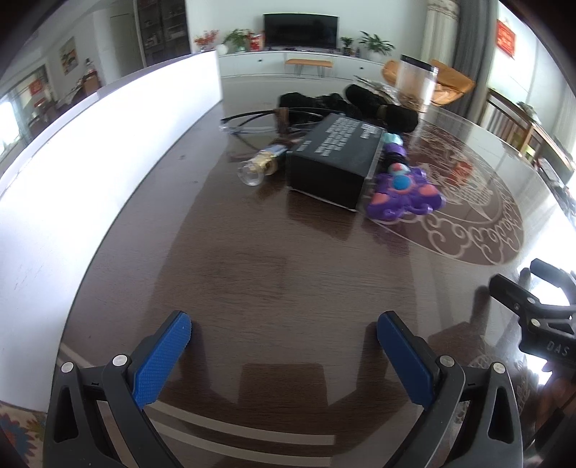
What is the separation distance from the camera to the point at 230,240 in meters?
0.150

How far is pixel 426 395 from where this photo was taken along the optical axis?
53 mm

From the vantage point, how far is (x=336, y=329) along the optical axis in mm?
116

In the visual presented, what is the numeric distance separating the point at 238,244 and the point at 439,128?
433mm

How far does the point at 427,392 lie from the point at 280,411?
71mm

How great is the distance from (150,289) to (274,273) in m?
0.085

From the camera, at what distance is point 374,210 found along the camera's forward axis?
151 mm

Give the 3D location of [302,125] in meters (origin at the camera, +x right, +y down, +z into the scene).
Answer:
(0.022, -0.143, 0.227)

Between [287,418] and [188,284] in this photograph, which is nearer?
[287,418]

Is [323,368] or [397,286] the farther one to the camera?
[397,286]

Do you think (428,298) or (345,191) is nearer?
(428,298)

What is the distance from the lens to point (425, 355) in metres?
0.067

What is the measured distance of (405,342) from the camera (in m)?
0.079

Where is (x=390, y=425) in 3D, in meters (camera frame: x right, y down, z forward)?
(0.058, 0.095, 0.082)

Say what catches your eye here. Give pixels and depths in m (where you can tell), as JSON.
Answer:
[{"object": "black box", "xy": [335, 158], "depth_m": 0.145}, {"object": "white bin wall", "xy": [90, 162]}, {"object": "purple toy", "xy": [403, 191], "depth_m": 0.140}, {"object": "dark round table", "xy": [252, 259], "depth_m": 0.141}, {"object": "clear jar", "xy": [416, 81]}]

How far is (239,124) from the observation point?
257 mm

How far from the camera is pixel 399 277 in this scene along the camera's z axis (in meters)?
0.133

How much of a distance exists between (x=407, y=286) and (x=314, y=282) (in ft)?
0.208
